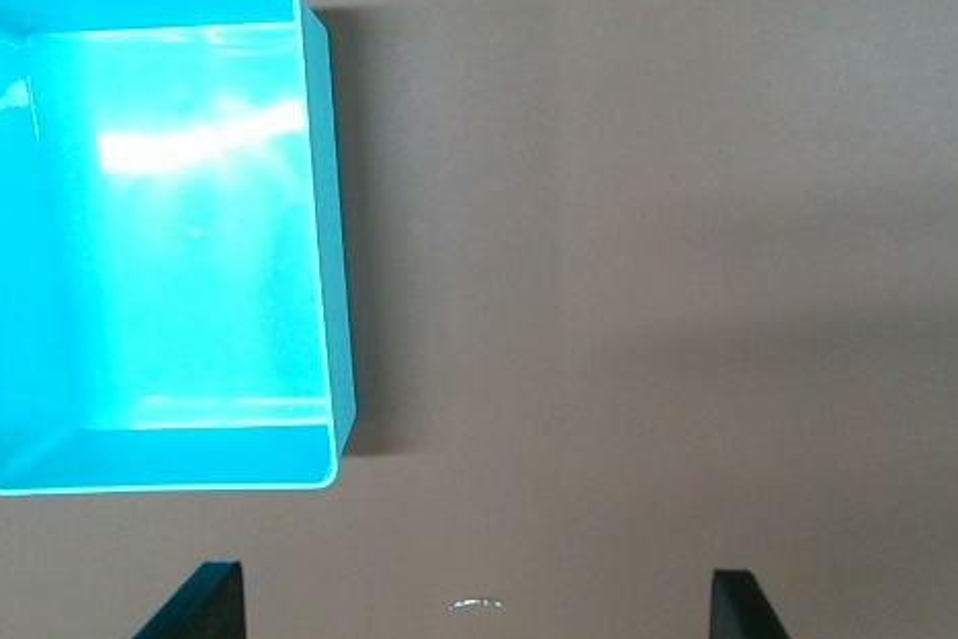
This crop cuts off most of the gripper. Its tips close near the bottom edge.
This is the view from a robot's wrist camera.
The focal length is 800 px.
**fingertips to the teal plastic bin @ x=328, y=224, full move in tool frame pls
Report lengths in centimeters. A rough figure will do. Say it as you would aloud.**
Left thirteen centimetres / up nine centimetres / forward thirty-eight centimetres.

